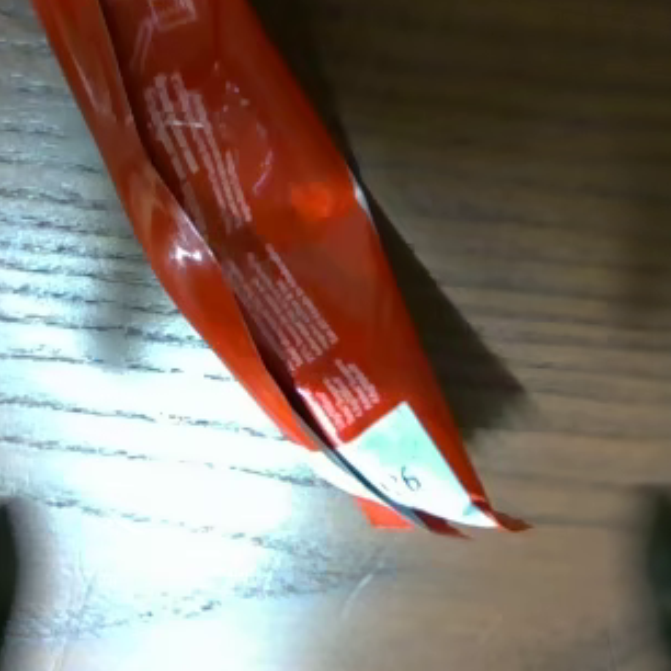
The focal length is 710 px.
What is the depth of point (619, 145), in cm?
10.5
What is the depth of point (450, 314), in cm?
11.4
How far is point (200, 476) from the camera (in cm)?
12.6
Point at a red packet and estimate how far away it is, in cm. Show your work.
Pixel: (226, 165)
Edge pixels: (155, 266), (347, 170)
Size in pixels = √((347 − 155)² + (266 − 170)²) = 215 px
Real size ≈ 2.9 cm
Distance from the camera = focal length × real size ÷ size in pixels = 710 × 2.9 ÷ 215 = 9.6 cm
